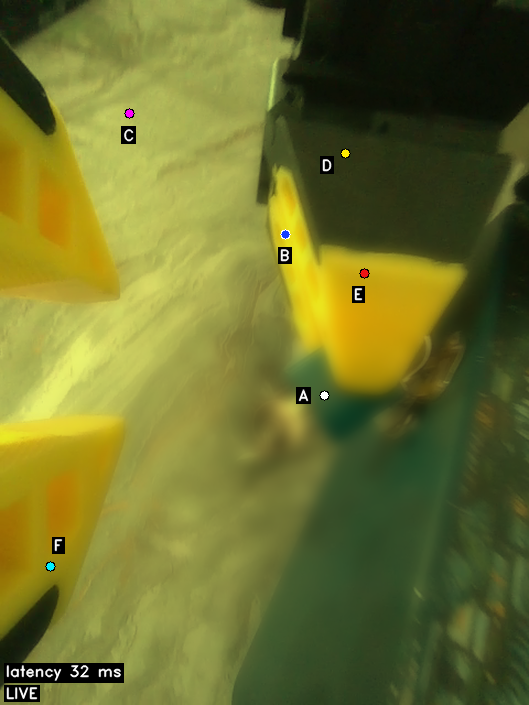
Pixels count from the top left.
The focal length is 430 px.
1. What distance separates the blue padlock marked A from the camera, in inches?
4.6 inches
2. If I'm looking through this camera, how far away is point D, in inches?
4.1 inches
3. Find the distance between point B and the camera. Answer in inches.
4.9 inches
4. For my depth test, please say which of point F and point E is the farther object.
point E
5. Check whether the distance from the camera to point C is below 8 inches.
no
